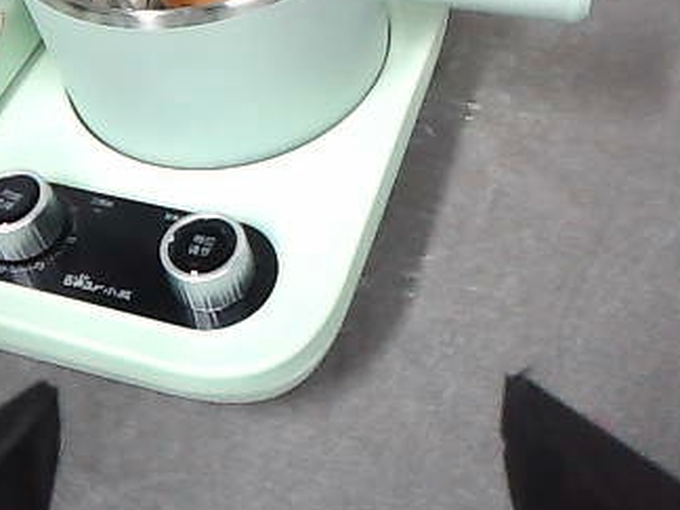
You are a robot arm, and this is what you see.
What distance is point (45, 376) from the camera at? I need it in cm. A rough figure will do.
~41 centimetres
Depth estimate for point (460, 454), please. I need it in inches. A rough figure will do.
~15 inches
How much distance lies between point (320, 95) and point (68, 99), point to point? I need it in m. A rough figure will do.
~0.13 metres
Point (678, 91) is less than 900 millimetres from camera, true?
Yes
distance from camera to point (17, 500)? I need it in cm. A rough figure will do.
~11 centimetres
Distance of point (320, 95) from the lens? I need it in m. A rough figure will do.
~0.38 metres
